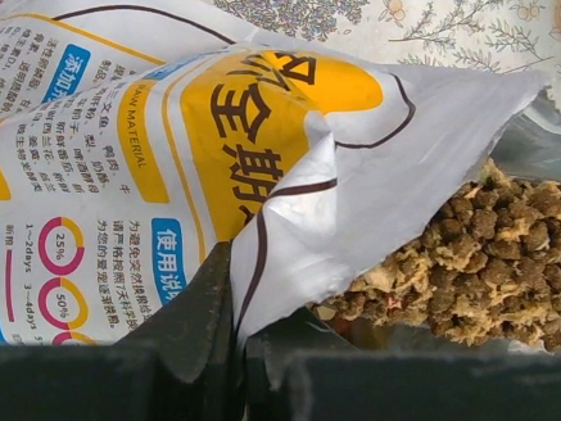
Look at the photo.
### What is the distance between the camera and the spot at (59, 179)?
17.1 cm

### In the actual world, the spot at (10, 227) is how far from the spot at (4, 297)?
2.5 cm

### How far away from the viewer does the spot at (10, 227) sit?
18.3 cm

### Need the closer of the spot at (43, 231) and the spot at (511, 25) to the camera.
the spot at (43, 231)

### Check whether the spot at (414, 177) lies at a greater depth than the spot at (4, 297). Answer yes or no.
no

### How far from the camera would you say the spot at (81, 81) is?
18.4 cm

